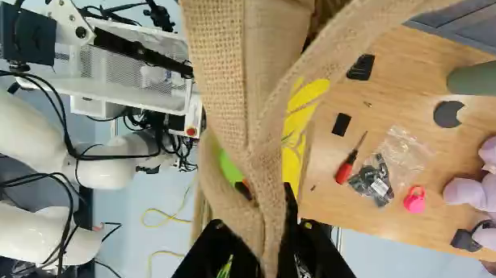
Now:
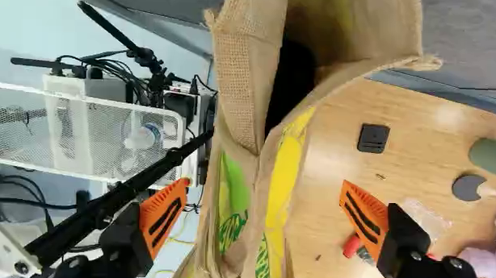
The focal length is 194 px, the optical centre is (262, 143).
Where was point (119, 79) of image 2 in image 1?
hidden
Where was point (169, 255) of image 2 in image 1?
[168, 233]
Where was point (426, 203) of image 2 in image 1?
[411, 131]
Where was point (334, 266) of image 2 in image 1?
[328, 198]
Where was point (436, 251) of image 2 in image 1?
[423, 181]
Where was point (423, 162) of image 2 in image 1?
[406, 90]
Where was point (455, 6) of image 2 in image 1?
out of view
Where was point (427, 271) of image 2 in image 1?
on the gripper
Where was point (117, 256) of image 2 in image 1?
on the gripper
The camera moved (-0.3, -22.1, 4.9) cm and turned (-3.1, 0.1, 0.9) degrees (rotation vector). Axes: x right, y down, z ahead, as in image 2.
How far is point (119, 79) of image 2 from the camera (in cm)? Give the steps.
In image 1: hidden, so can't triangulate
Depth: about 65.2 cm
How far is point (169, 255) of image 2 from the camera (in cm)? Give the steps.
In image 1: (168, 233)
Lens distortion: small
Without the rotation = (168, 233) rotated by (3.1, -0.1, -0.9) degrees = (171, 222)
Parallax in y = 222 - 255 = -33 px
Pixels from centre = 222 - 143 = 79 px
Depth = (focal length * move down - pixels from centre * move ahead) / parallax = (194 * (-22.1) - 79 * 4.9) / (-33) = (-4287.4 - 387.1) / (-33) = -4674.5 / (-33) = 141.7 cm
